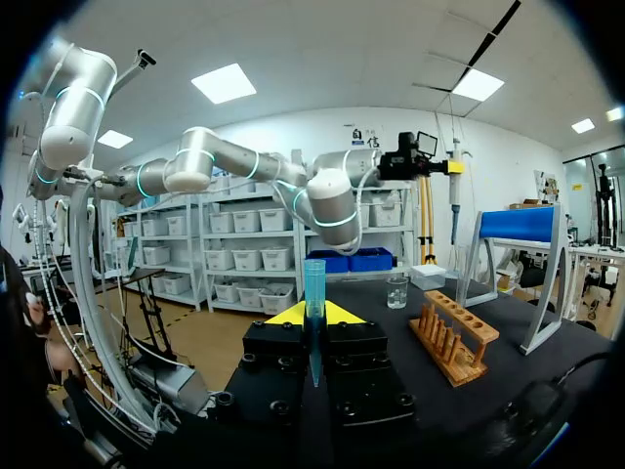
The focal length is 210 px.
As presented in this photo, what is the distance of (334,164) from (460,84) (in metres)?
2.545

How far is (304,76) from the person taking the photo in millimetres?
1860

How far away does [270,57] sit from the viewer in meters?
1.482

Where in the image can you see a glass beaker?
[396, 291]

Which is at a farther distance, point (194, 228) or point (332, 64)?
point (194, 228)

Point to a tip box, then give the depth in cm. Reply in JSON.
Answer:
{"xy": [428, 277], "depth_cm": 64.8}

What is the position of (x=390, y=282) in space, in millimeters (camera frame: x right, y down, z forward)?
(211, 157, 553)

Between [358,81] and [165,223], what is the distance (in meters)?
3.227

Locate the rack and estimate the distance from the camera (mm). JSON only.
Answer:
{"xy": [455, 338], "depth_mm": 228}

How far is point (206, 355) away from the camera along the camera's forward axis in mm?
1263

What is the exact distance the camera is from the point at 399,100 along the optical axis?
222.8cm

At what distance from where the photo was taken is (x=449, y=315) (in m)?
0.295

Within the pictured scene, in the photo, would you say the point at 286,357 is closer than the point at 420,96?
Yes

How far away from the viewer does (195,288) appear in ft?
7.182

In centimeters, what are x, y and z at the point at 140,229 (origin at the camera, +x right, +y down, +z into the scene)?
(-266.3, 1.5, 225.9)

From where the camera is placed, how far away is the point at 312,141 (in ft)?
8.385

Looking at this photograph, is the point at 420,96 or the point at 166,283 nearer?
the point at 420,96

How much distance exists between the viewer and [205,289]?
2366 mm

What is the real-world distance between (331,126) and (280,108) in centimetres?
76.5

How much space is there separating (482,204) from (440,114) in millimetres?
1497
